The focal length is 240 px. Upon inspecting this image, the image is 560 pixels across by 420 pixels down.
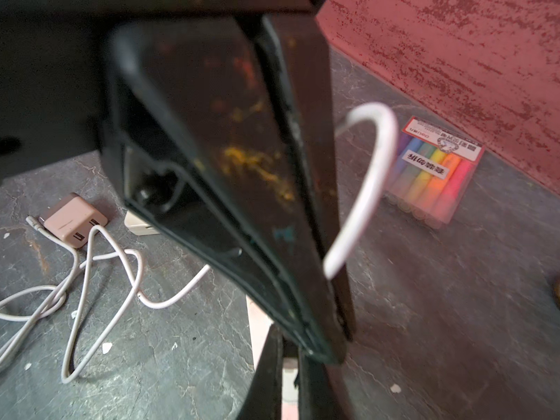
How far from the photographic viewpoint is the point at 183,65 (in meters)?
0.04

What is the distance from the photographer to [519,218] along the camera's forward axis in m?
0.25

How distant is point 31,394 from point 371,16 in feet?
2.02

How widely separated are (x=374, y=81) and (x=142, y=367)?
0.47 metres

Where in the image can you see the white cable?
(370, 189)

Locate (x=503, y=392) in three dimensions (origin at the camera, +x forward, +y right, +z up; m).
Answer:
(0.178, 0.169, -0.129)

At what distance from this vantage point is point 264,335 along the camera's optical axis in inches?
7.10

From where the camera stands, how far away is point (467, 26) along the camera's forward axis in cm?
29.2

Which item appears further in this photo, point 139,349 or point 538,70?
point 538,70

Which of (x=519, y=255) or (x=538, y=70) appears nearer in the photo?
(x=519, y=255)

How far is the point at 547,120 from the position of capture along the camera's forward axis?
0.27 m

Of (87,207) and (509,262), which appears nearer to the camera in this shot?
(509,262)

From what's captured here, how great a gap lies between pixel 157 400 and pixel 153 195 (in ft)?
0.64

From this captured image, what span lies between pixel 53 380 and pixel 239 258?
241 mm

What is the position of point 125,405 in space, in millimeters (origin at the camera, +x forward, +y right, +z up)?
(186, -120, -141)

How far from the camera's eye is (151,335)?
211mm

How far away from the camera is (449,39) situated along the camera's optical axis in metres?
0.32

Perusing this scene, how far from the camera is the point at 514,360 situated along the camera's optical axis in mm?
188
